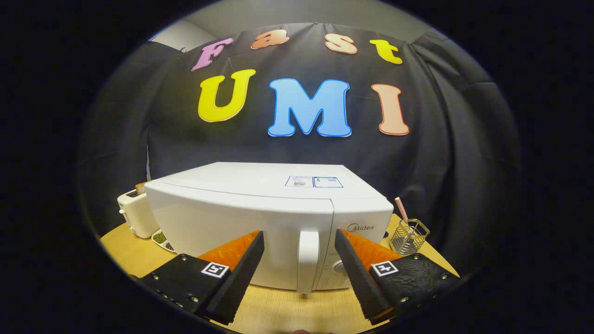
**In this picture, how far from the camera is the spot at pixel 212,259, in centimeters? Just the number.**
8.1

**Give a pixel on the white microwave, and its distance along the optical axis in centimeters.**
250,204, 14.1 centimetres

